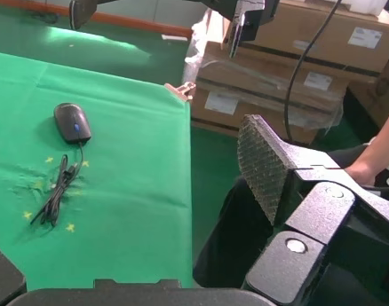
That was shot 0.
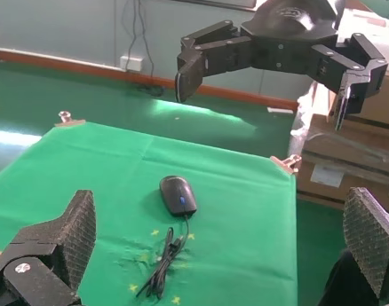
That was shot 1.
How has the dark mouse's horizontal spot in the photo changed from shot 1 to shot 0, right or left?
left
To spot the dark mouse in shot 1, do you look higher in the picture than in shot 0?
no
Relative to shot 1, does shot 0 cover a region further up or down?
down
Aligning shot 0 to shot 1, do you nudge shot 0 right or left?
right
